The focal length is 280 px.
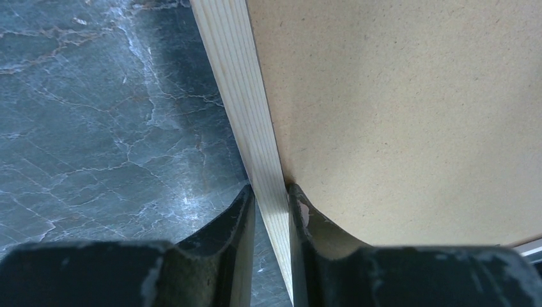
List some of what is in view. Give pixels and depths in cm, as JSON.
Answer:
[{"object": "backing board", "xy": [397, 96], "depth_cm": 12.8}]

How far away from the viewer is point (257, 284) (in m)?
0.24

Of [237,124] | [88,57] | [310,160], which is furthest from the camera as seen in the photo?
[310,160]

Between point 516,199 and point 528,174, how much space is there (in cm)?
3.2

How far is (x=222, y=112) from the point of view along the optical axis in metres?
0.12

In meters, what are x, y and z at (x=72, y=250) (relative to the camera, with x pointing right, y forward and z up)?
(-0.025, 0.034, -0.012)

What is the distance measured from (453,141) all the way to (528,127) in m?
0.05

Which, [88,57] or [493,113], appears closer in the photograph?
[88,57]

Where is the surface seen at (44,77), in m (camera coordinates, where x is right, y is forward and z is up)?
(-0.080, 0.095, 0.027)

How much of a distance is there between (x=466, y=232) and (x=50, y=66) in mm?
308

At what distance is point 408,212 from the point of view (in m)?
0.20

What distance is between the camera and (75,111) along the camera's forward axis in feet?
0.34

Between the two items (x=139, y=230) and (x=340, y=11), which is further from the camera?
(x=139, y=230)

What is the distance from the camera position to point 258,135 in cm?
12.3

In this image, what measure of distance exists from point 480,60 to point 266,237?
0.16m

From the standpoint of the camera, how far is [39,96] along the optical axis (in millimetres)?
98

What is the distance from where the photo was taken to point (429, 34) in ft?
0.37

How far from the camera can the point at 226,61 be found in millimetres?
100
